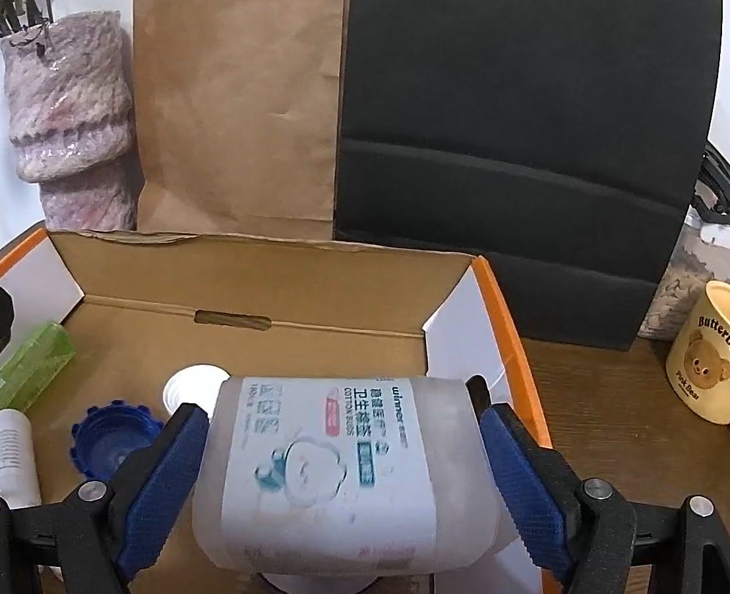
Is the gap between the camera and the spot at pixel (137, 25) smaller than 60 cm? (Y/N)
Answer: Y
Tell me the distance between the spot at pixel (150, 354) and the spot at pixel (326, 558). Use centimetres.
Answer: Around 21.1 cm.
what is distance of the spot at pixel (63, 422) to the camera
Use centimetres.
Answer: Around 18.6 cm.
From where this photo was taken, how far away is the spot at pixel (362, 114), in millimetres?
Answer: Somewhere near 229 mm.
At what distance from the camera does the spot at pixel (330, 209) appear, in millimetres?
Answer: 305 mm.
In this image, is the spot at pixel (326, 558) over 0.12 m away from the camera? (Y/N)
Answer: N
